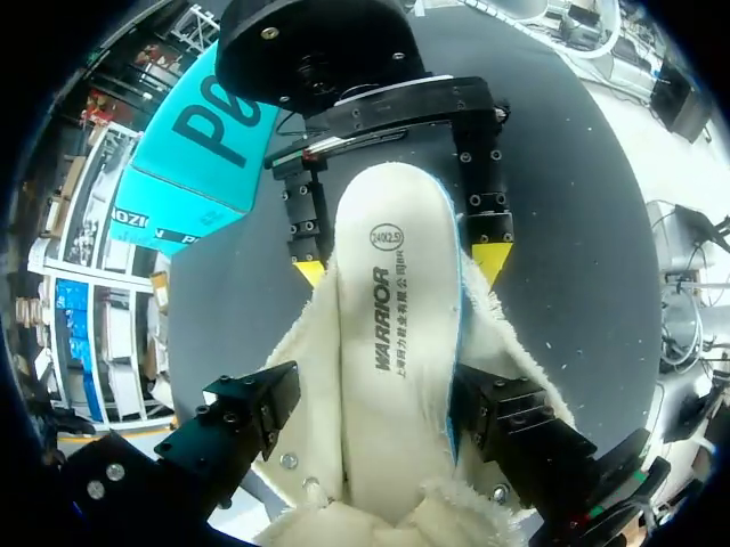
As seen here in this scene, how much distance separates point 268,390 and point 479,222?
0.386 ft

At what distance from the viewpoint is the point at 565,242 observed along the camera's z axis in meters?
0.132

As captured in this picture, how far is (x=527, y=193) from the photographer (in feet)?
0.498

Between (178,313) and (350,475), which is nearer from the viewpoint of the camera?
(350,475)

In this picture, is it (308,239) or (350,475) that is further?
(308,239)

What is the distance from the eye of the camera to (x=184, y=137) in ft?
0.580

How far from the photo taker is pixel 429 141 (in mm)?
200

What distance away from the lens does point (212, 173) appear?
0.219 m

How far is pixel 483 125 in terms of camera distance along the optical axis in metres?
0.094

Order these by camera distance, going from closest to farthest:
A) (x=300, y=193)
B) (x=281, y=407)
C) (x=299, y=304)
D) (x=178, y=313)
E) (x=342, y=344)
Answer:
(x=281, y=407), (x=342, y=344), (x=300, y=193), (x=299, y=304), (x=178, y=313)

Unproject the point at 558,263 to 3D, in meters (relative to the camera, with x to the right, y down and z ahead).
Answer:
(0.136, -0.006, 0.131)

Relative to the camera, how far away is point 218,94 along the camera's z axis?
0.205m

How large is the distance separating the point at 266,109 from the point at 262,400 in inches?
15.25

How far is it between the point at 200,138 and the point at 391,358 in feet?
0.963

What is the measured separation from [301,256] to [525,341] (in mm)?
157

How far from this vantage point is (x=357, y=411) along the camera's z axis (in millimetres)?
96

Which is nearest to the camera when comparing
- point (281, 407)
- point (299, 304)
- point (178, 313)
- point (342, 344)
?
point (281, 407)

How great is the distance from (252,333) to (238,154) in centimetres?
21.9

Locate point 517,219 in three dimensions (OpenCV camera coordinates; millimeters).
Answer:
(112, -39, 151)

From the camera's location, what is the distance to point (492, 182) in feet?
0.344

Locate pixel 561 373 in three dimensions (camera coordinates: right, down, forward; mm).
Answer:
(130, 67, 110)

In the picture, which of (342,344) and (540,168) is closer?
(342,344)

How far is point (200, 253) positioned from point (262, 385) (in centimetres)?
32.6
